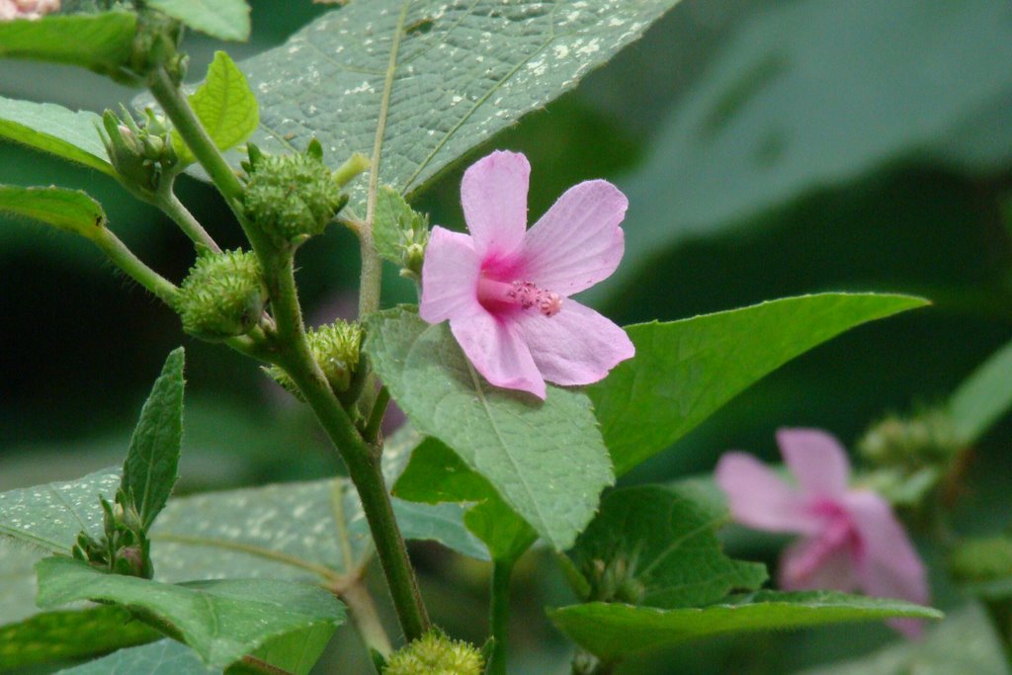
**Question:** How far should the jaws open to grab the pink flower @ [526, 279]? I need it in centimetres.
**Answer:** 2.6 cm.

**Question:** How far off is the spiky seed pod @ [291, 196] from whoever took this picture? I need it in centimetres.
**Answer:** 17.0 cm.

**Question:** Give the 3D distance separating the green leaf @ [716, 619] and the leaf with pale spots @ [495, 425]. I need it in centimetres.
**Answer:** 3.5 cm.

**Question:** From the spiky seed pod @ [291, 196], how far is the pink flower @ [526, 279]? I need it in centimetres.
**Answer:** 3.5 cm.

